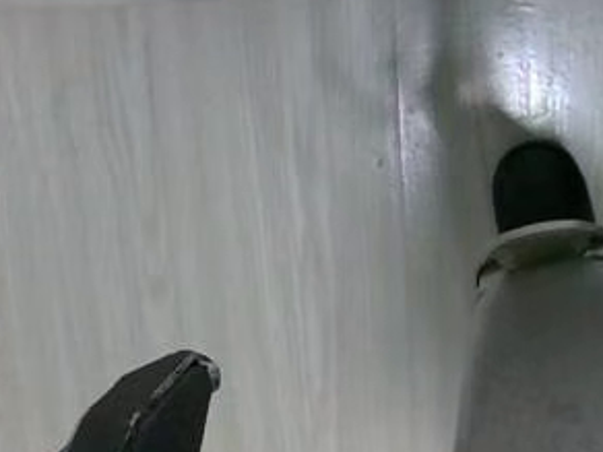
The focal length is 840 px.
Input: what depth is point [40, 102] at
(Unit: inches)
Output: 25.9 in.
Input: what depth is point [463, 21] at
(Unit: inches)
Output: 23.3 in.
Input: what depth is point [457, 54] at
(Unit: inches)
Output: 23.5 in.
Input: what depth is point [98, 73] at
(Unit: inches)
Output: 25.4 in.
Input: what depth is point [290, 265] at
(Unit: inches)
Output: 25.6 in.
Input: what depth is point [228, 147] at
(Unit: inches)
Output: 25.2 in.
